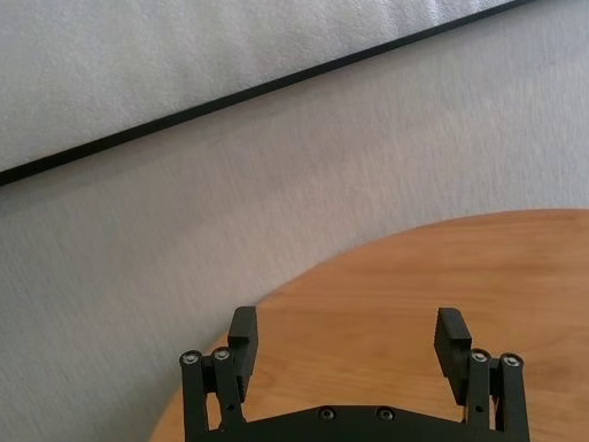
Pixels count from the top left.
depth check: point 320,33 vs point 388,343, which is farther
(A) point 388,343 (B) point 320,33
(B) point 320,33

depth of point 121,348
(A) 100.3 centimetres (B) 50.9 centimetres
(B) 50.9 centimetres

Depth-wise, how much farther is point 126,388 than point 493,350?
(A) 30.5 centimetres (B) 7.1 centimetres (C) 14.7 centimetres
(C) 14.7 centimetres

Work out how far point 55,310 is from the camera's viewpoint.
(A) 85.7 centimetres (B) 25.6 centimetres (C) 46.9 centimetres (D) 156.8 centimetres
(C) 46.9 centimetres

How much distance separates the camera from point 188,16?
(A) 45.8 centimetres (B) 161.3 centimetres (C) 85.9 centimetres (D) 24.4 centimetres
(A) 45.8 centimetres

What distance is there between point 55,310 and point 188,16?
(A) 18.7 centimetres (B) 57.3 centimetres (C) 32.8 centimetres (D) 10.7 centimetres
(C) 32.8 centimetres

